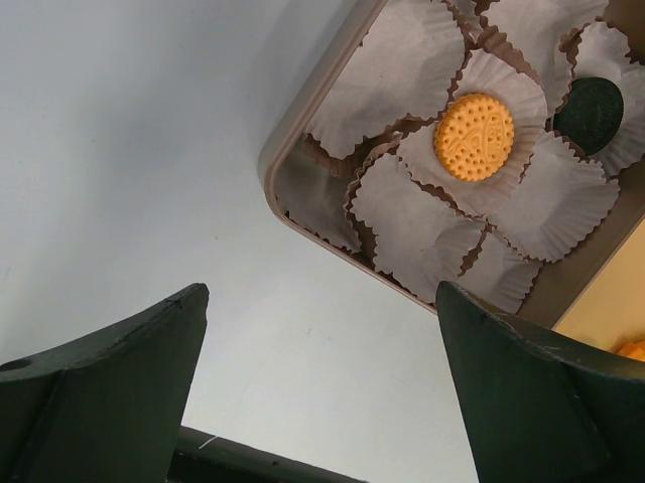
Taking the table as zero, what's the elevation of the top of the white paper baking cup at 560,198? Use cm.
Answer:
3.3
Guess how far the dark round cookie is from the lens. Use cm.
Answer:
23.4
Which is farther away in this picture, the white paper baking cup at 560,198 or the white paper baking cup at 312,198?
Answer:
white paper baking cup at 560,198
